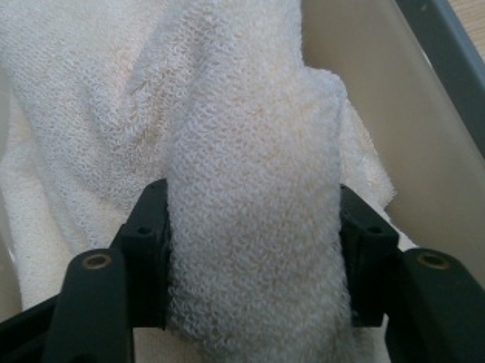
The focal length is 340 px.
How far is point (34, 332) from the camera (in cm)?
6.5
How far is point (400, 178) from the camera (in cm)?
13.2
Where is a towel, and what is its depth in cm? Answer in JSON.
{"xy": [167, 90], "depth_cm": 9.2}
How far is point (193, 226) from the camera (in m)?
0.079
